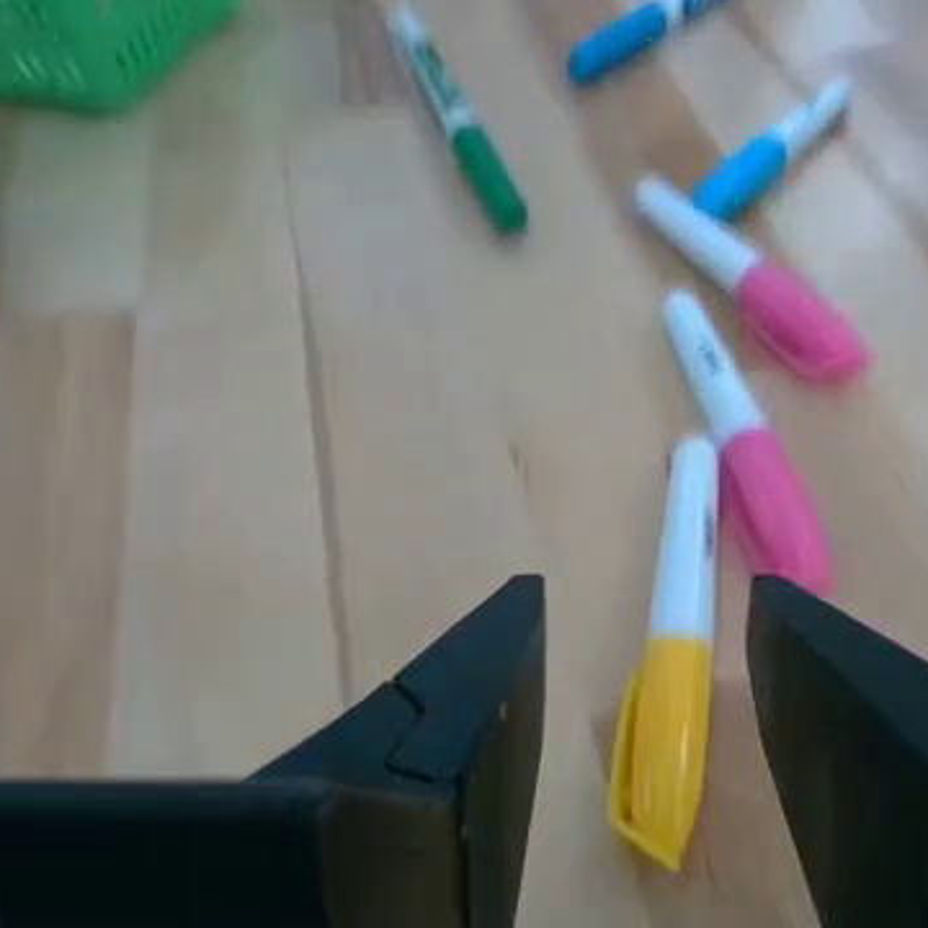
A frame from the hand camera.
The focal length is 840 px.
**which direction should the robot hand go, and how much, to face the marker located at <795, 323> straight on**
right 4.3 centimetres, up 2.1 centimetres

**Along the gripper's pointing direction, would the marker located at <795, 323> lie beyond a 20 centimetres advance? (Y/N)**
N

